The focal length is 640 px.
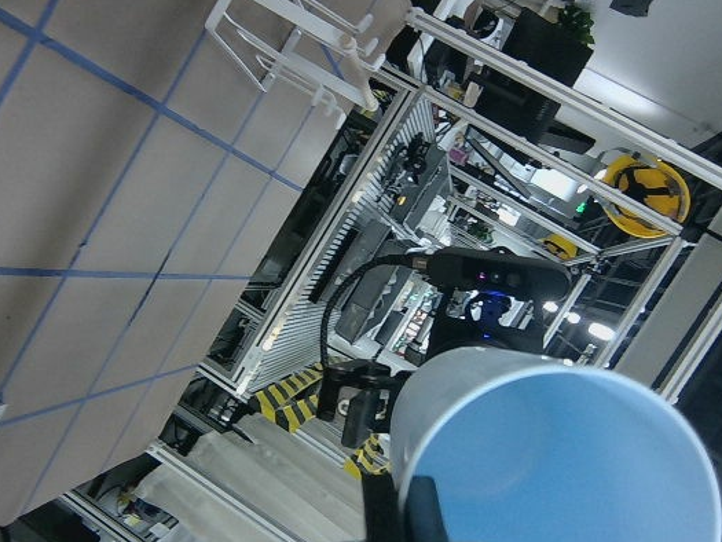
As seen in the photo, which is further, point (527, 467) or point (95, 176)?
point (95, 176)

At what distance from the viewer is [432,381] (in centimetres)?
19.7

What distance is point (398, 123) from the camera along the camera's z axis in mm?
2021

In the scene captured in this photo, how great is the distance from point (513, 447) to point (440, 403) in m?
0.07

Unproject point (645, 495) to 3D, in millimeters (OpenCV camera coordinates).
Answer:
(82, 65, 185)

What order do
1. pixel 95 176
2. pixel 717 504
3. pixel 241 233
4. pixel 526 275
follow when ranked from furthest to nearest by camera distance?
pixel 241 233 > pixel 95 176 > pixel 526 275 > pixel 717 504

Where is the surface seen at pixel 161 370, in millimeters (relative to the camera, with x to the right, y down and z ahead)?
(-412, 206, 1304)

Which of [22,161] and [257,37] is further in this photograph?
[257,37]

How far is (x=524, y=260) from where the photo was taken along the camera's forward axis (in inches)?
14.94

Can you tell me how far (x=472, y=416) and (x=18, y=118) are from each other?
0.55 m

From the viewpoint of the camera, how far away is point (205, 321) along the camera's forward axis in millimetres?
1380

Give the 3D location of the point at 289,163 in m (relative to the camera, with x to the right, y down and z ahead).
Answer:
(-0.148, -0.223, 1.318)

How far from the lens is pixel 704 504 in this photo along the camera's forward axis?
0.554 ft

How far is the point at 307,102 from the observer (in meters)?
1.22

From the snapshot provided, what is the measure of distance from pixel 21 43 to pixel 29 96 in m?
0.06

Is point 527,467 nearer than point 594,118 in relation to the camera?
Yes

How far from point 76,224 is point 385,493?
28.41 inches

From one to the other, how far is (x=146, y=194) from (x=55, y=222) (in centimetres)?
16.6

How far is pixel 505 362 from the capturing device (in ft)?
0.58

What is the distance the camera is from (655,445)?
0.18 metres

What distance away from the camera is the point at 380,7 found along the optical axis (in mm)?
1284

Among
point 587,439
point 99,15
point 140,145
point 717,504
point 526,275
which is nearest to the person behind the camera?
point 717,504

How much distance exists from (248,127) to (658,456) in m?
0.95
